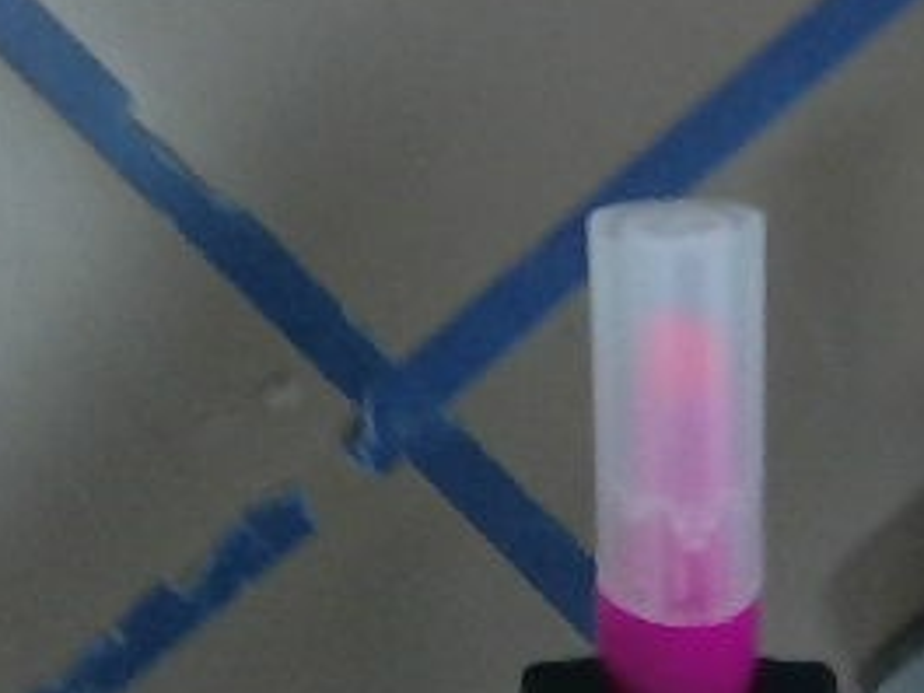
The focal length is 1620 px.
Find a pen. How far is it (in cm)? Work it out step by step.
Position in the image: (677, 271)
Edges: (600, 607), (757, 607)
Apparent size = 757 - 600 = 157 px
Actual size: about 1.4 cm
Distance = focal length * actual size / apparent size = 1620 * 1.4 / 157 = 14.4 cm
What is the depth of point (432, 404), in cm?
25.3
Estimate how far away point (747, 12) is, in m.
0.241
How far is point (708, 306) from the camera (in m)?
0.145
